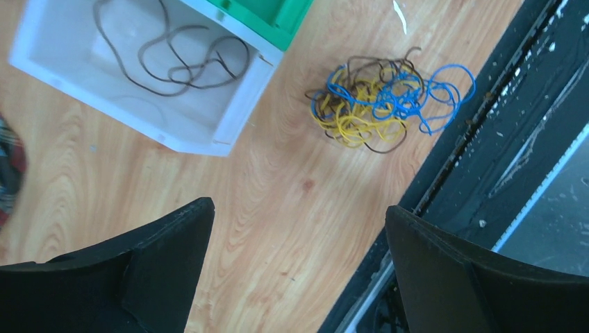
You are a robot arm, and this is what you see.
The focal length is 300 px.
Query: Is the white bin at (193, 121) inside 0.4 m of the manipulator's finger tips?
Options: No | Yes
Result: Yes
